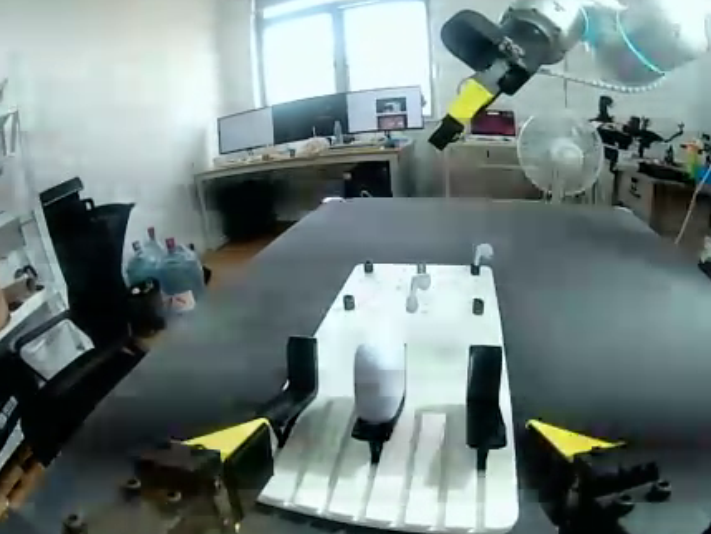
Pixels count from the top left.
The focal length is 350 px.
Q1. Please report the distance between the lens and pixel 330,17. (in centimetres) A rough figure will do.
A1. 259 centimetres

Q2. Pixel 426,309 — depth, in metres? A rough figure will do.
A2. 0.31 metres

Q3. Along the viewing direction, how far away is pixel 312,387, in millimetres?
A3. 221 millimetres

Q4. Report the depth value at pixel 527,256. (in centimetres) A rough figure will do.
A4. 41 centimetres

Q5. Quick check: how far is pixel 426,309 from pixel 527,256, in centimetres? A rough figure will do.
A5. 19 centimetres

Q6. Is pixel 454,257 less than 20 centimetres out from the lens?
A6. no

